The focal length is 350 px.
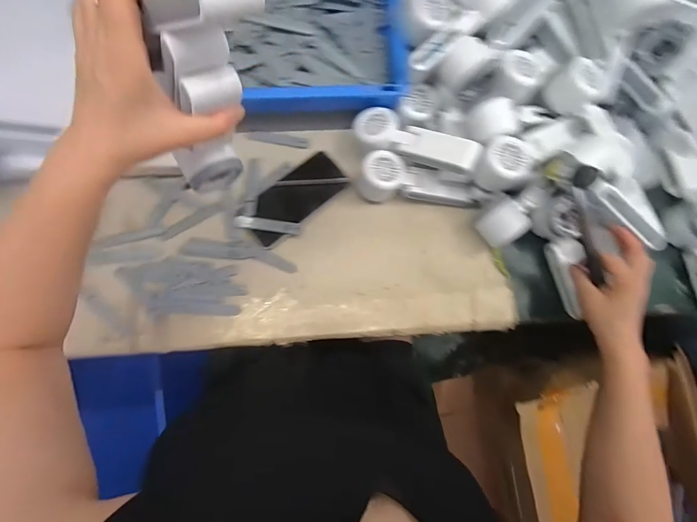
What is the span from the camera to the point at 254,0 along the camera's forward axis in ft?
0.638

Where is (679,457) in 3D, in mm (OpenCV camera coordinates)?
(678, 404, 719)

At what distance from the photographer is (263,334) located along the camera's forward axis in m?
0.465

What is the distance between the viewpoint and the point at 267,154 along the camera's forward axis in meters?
0.522

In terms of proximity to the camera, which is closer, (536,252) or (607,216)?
(607,216)

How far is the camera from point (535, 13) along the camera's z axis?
17.25 inches

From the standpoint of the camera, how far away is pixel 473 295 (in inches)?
19.45

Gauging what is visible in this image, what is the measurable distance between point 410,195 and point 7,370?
447mm

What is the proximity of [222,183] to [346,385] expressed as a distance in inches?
13.23

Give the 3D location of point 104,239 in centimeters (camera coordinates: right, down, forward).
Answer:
(-33.3, -3.0, 47.8)

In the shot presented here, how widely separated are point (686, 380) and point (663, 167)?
47.3cm

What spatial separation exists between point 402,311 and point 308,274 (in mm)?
138

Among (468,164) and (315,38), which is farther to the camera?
(315,38)

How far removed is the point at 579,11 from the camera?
1.480 ft

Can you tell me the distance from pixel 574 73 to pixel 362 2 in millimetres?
306

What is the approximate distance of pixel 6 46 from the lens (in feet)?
1.612

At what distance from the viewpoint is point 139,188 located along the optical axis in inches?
19.36

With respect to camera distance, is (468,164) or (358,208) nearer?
(468,164)

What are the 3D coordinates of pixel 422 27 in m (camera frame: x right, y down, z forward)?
(0.098, -0.310, 0.466)

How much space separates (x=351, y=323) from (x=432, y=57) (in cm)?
35.6

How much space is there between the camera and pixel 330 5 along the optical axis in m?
0.498
